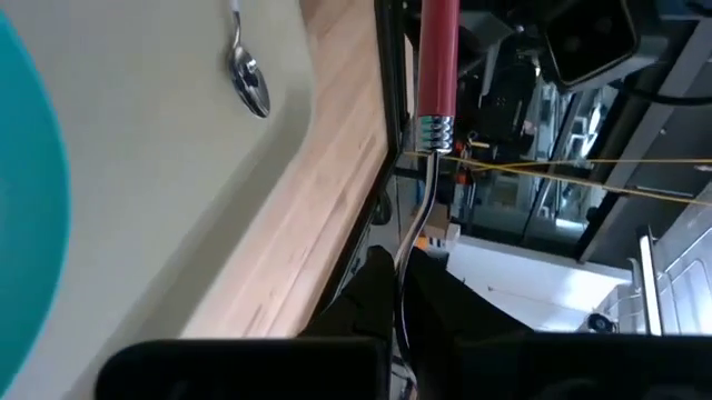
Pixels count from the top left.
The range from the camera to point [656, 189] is 384.2 cm.
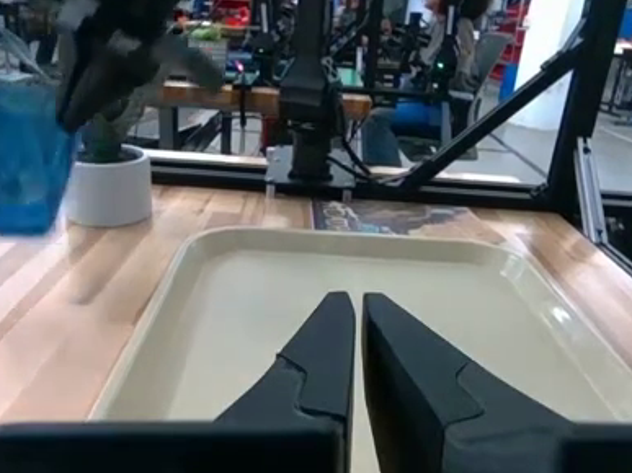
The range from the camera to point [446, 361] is 7.5 cm.
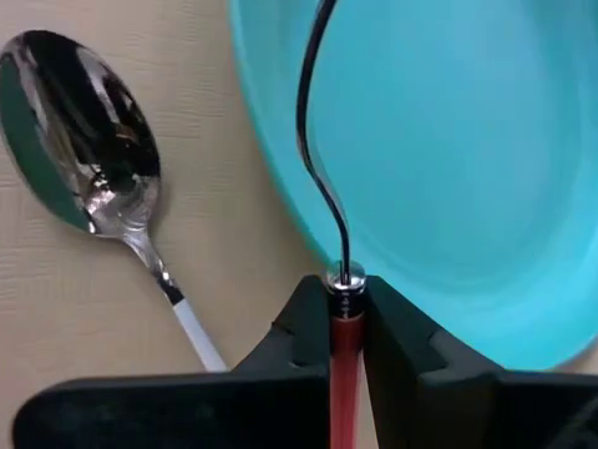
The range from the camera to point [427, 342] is 6.9 cm.
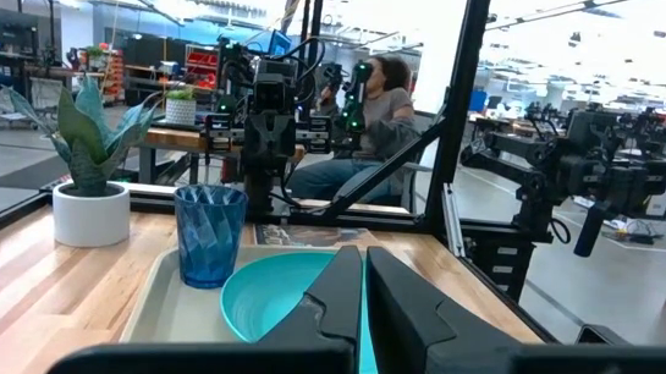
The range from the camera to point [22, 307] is 41.2 cm.
